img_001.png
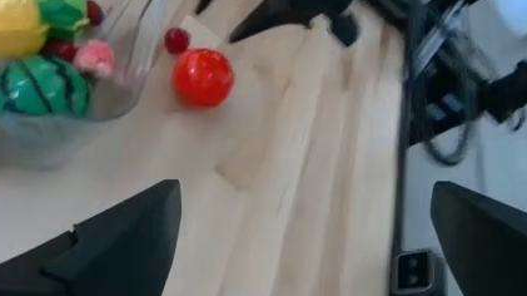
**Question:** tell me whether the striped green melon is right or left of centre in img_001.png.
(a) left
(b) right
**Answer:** (a) left

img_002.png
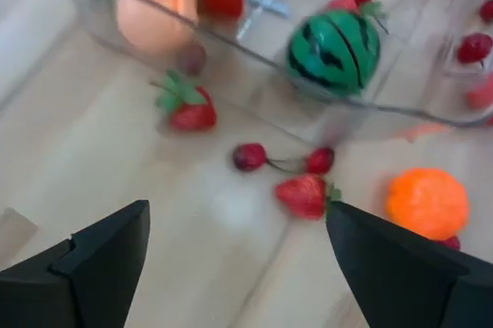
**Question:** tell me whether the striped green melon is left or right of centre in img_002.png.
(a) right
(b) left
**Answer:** (a) right

